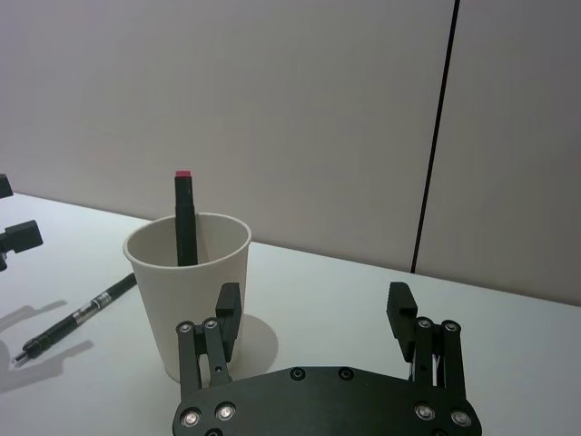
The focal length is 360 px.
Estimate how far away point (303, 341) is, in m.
0.319
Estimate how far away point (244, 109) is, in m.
0.433
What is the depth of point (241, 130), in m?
0.445
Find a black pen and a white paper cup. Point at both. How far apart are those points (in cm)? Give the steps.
Black pen: at (39, 344), depth ≈ 29.8 cm
White paper cup: at (178, 294), depth ≈ 22.3 cm
Offset across the image ≈ 15.4 cm
Depth offset = 29.8 - 22.3 = 7.5 cm
Straight-line distance = √(offset across the image² + depth offset²) = √(15.4² + 7.5²) = 17.1 cm
